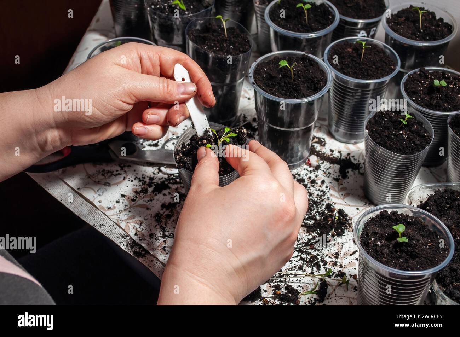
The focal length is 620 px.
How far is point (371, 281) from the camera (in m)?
0.454
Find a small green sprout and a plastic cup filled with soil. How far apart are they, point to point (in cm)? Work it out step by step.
Small green sprout: pixel (223, 136), depth ≈ 51.6 cm
Plastic cup filled with soil: pixel (288, 101), depth ≈ 53.5 cm
Difference across the image ≈ 6.4 cm
Depth difference = 53.5 - 51.6 = 1.9 cm
Straight-line distance = √(difference across the image² + depth difference²) = √(6.4² + 1.9²) = 6.7 cm
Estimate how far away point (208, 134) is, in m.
0.525
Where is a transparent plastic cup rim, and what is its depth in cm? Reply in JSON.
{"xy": [389, 268], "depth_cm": 43.3}
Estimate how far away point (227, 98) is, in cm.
61.1
